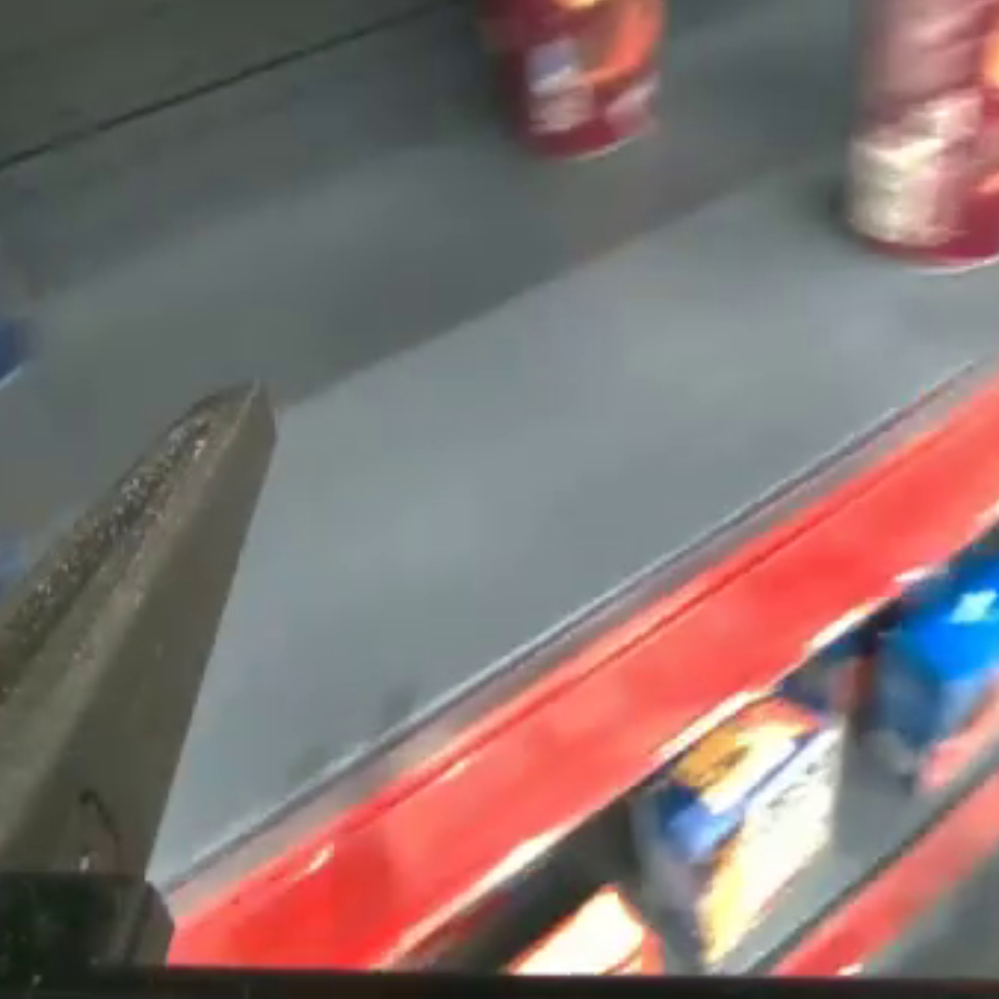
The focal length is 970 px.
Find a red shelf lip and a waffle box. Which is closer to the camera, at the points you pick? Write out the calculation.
Red shelf lip: pixel (350, 897), depth ~ 22.5 cm
Waffle box: pixel (731, 817), depth ~ 46.2 cm
Comparison: 22.5 < 46.2
Closer to the camera: red shelf lip
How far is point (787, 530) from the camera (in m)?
0.279
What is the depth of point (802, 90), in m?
0.450
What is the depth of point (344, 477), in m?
0.300
